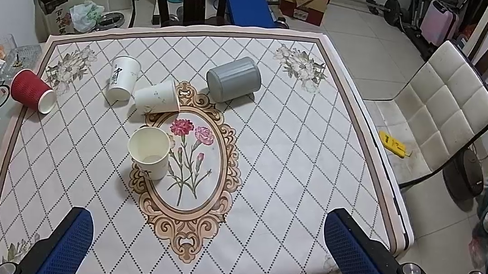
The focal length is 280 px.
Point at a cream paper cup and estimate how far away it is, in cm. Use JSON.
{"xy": [149, 151], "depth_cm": 48.9}
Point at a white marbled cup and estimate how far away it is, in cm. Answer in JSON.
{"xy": [156, 96], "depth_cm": 57.4}
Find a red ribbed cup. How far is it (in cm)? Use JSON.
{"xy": [32, 91], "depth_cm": 56.2}
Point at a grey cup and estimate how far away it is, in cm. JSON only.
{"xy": [233, 77], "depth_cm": 59.8}
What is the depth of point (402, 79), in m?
1.89
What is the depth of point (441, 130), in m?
0.83
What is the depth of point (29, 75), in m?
0.58
